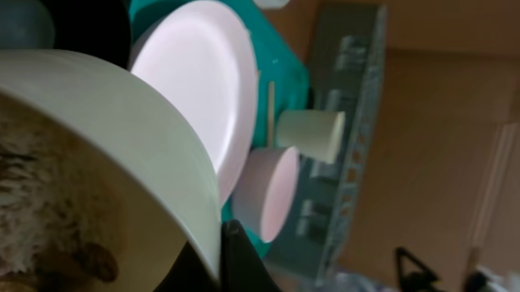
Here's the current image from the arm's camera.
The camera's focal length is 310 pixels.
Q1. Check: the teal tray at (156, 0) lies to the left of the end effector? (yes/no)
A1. Yes.

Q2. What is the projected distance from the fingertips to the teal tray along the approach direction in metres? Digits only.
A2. 0.141

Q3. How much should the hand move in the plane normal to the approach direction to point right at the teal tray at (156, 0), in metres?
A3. left by 0.040, up by 0.057

